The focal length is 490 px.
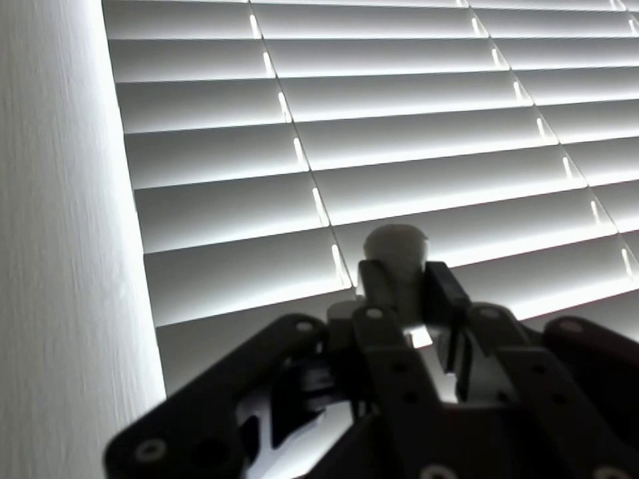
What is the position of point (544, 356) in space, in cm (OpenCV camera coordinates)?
(4.7, 2.4, 10.2)

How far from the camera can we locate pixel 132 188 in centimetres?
28.9

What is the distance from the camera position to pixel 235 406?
0.302 feet

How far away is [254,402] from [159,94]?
28.2 cm

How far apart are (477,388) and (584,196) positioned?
1.075ft

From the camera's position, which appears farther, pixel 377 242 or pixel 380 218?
pixel 380 218

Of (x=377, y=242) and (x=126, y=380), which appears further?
(x=126, y=380)

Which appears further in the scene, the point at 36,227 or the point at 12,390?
the point at 36,227

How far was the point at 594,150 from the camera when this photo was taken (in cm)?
42.4

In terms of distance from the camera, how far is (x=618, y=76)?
1.626 feet

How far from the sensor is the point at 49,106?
1.144ft

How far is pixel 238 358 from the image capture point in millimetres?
106

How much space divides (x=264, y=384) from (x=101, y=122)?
0.317 m

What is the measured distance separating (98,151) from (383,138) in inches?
8.03

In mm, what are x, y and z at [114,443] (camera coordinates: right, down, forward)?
(-35, 35, 83)

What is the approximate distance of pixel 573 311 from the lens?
1.079 feet

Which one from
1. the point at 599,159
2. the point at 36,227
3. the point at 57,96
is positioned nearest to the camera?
the point at 36,227

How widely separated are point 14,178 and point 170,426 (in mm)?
295

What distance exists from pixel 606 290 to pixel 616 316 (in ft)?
0.063

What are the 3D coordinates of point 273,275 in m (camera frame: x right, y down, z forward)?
(-0.027, 0.021, 0.283)

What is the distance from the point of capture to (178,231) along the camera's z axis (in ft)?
0.923

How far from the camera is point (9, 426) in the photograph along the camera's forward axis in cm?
24.7

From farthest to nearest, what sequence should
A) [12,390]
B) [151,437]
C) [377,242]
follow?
[12,390]
[377,242]
[151,437]
